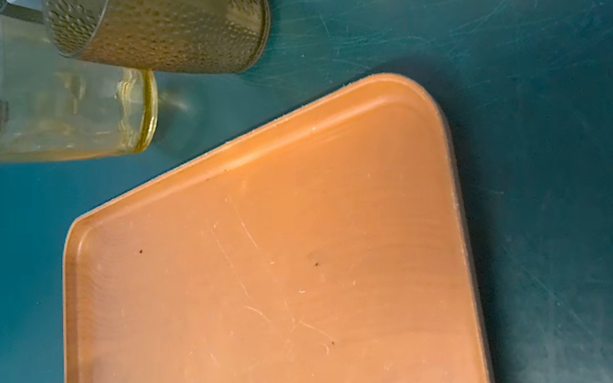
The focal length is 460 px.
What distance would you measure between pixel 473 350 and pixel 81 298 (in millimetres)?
361

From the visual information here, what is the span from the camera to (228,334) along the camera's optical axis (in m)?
0.28

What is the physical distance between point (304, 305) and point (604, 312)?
0.444 feet

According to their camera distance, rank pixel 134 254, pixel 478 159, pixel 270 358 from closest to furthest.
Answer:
1. pixel 478 159
2. pixel 270 358
3. pixel 134 254

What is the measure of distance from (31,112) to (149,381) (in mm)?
184

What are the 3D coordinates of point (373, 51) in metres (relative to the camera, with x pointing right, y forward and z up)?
(0.034, 0.223, 0.064)

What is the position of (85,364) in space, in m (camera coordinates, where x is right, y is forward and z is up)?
(-0.185, 0.408, -0.137)

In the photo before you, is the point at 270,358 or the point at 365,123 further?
the point at 270,358

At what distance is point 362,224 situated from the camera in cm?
21.5

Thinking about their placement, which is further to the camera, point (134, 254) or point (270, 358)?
point (134, 254)

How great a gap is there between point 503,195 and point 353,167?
0.239 ft

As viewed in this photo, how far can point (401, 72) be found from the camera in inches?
8.25

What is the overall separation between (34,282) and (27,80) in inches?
12.20

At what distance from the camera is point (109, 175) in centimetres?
41.3

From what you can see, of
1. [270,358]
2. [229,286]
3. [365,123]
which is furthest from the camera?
[229,286]

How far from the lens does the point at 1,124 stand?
0.28 metres

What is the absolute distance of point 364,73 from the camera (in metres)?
0.23

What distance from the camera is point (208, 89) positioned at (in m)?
0.32

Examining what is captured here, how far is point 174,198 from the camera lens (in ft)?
1.08

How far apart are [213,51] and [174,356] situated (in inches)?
7.41

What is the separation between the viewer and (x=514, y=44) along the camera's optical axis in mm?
174

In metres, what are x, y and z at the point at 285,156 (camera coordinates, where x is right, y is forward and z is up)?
(-0.010, 0.255, 0.019)

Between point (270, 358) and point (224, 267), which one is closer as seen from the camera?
point (270, 358)
